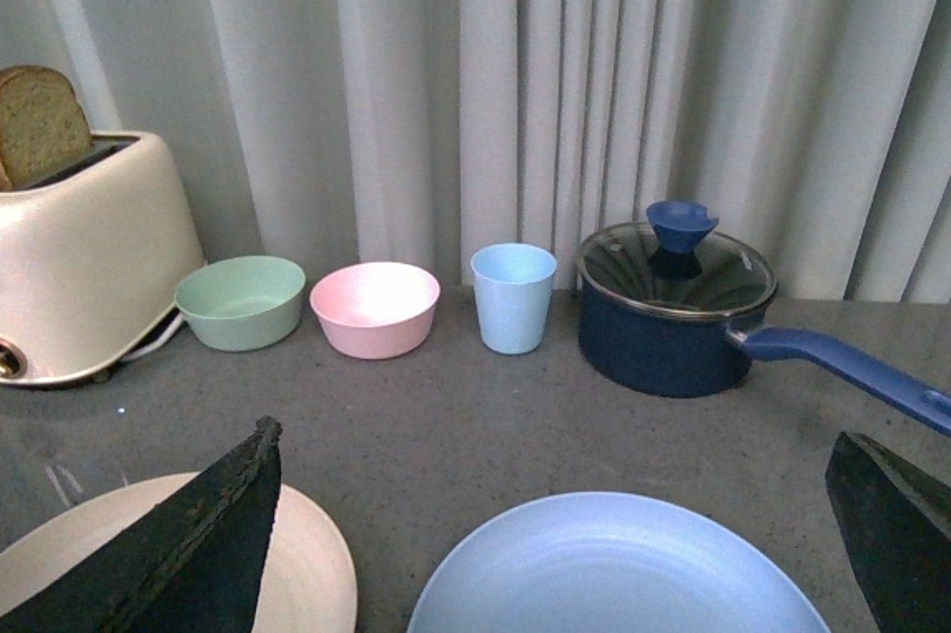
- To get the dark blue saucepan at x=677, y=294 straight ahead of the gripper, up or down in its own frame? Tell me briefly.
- The gripper should go down.
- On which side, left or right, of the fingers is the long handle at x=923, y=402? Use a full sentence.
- With respect to the fingers, the long handle at x=923, y=402 is located on the right.
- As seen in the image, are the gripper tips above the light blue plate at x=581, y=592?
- Yes.
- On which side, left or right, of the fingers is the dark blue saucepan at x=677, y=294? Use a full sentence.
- With respect to the fingers, the dark blue saucepan at x=677, y=294 is located on the right.
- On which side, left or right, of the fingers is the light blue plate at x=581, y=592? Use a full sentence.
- With respect to the fingers, the light blue plate at x=581, y=592 is located on the right.
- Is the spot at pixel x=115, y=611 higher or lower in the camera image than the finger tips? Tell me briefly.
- The spot at pixel x=115, y=611 is lower in the camera image.
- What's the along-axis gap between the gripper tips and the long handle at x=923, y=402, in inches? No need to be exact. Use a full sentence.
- Along the gripper's pointing direction, the long handle at x=923, y=402 lies ahead of the fingertips by 10 inches.
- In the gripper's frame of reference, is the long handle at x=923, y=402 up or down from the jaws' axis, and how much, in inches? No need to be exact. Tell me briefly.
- Shift 7 inches down.
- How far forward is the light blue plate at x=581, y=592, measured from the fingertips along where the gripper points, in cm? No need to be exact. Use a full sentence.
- The approach-axis offset between the TCP and the light blue plate at x=581, y=592 is 17 centimeters.
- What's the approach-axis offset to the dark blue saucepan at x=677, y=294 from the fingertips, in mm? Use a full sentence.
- The forward offset of the dark blue saucepan at x=677, y=294 from the gripper's fingertips along the gripper's pointing direction is 380 millimeters.
